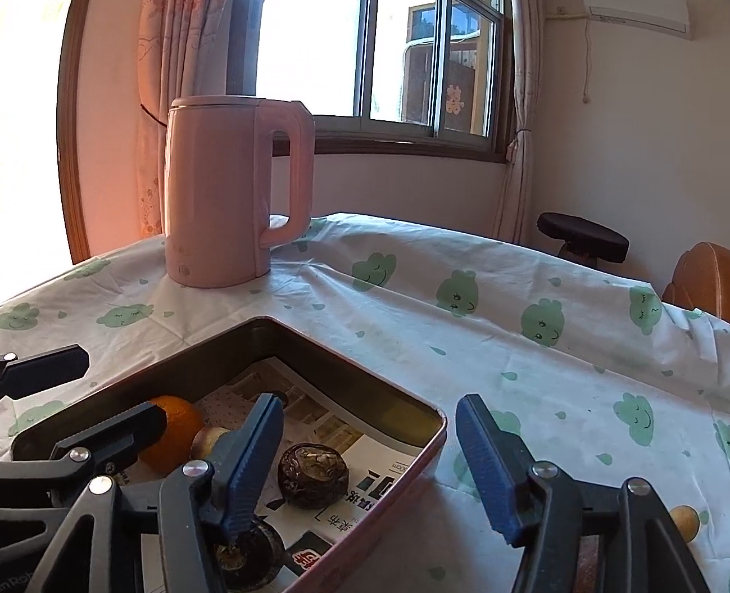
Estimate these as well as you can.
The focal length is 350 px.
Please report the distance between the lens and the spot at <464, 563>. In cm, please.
About 12.3 centimetres.
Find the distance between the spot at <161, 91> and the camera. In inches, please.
About 26.7 inches.
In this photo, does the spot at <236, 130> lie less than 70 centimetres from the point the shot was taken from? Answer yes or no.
Yes.
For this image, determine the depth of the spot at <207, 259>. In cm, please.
About 35.3 centimetres.
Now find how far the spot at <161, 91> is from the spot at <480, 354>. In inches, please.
About 37.8 inches.
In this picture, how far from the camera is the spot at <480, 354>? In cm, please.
About 27.7 centimetres.
